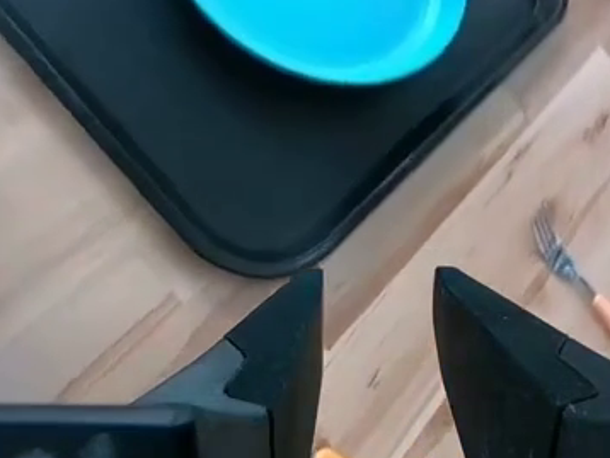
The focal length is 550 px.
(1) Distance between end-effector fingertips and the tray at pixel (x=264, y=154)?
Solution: The gap is 29.1 cm.
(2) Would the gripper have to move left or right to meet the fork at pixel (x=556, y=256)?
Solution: The fork at pixel (x=556, y=256)? right.
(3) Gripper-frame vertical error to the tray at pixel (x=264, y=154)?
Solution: It's 4.8 cm down.
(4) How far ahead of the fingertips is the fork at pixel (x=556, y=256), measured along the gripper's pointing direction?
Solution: 33.1 cm more.
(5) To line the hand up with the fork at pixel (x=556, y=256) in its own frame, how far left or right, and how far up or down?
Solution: The gripper should go 17.9 cm right and 15.1 cm down.
